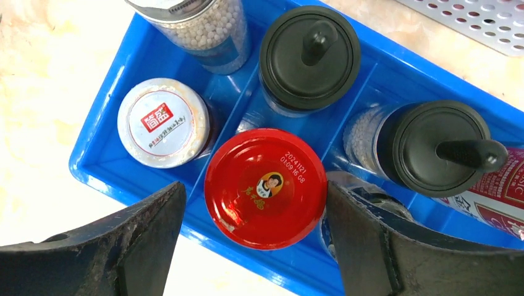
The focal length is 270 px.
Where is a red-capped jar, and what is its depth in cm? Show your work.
Location: (266, 183)
Edge pixels: (204, 189), (326, 189)
Apparent span = 326 - 204 = 122 px
Actual span ~ 6.4 cm
Distance = focal length * actual span / apparent span = 270 * 6.4 / 122 = 14.2 cm
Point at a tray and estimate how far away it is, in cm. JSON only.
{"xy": [399, 78], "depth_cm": 21.4}
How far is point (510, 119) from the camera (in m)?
0.19
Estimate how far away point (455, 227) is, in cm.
27.1
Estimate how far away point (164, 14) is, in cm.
12.7
